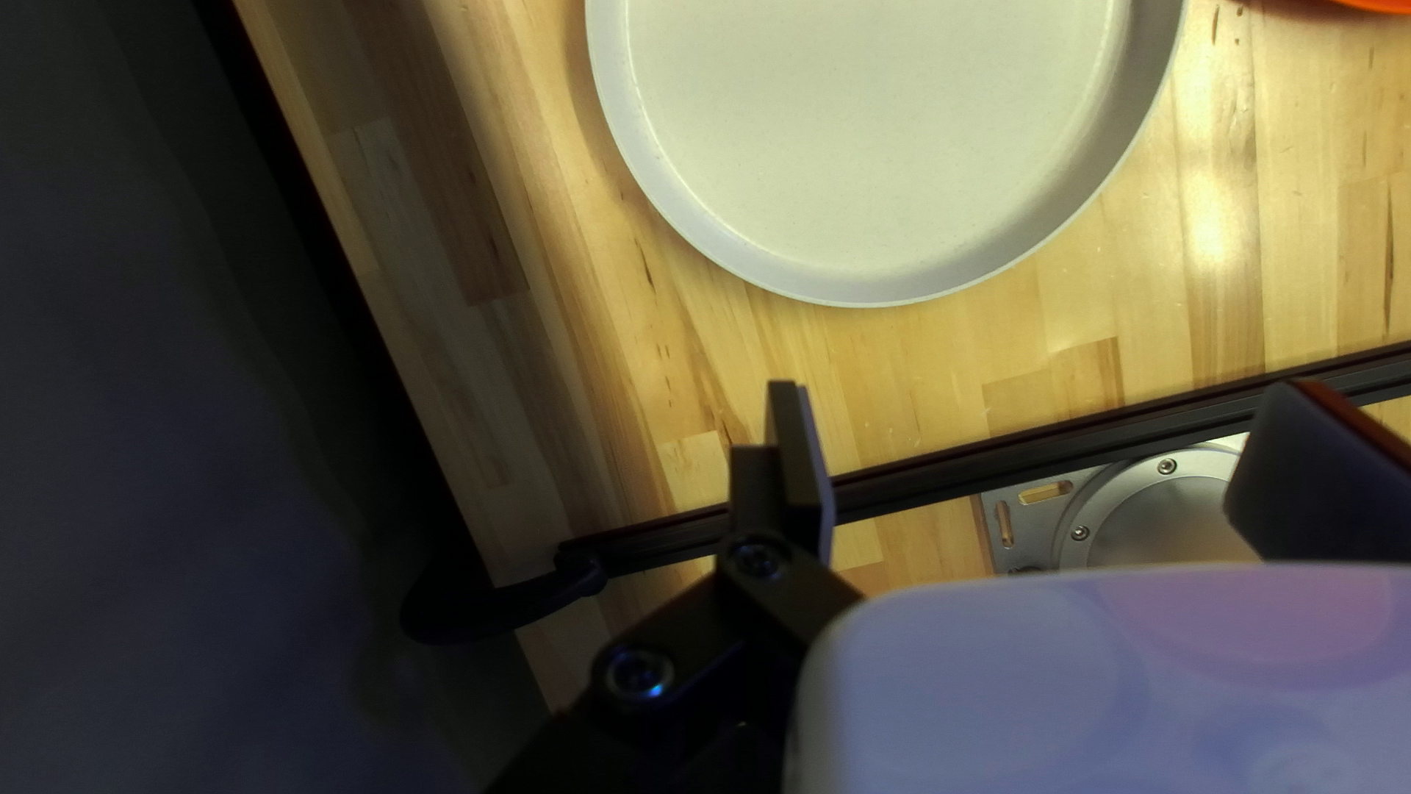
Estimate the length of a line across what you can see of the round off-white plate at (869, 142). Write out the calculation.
Physical span ~ 22.4 cm
Edge pixels: (622, 153), (1125, 153)
Apparent span = 1125 - 622 = 503 px
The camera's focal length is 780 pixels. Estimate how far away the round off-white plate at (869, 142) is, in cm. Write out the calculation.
Depth = focal length * physical span / apparent span = 780 * 22.4 / 503 = 34.7 cm
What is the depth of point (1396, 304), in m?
0.384
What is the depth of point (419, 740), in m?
0.483
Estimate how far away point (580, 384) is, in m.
0.413
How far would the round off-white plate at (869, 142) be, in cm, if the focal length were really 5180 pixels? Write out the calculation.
Depth = focal length * physical span / apparent span = 5180 * 22.4 / 503 = 230.7 cm
